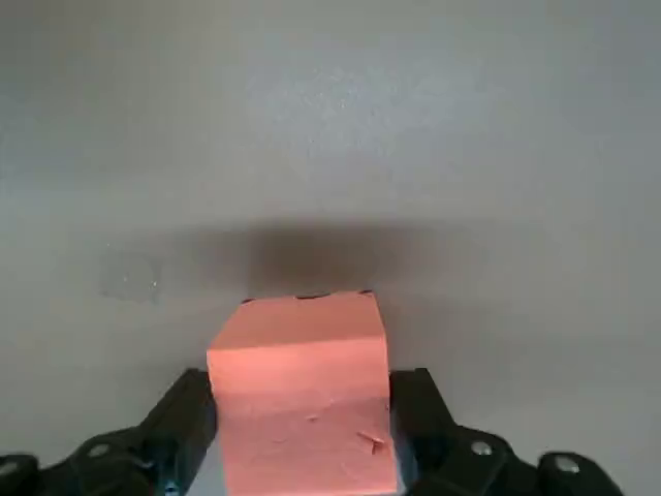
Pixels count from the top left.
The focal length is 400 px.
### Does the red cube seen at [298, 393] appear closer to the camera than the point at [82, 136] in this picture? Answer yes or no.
yes

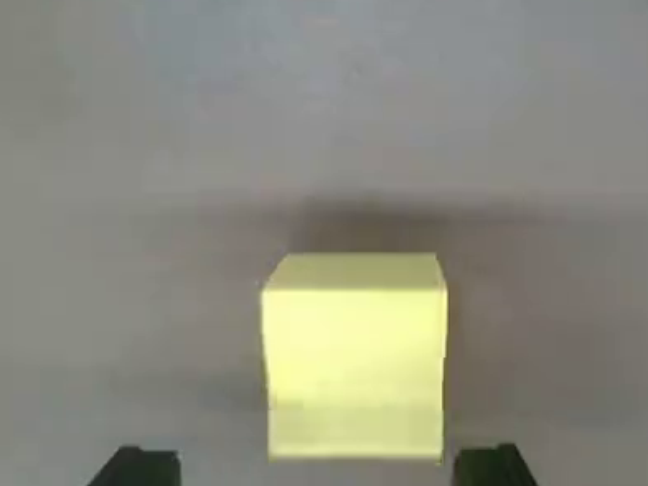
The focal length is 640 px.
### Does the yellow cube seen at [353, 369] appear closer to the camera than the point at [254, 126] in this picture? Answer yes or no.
yes

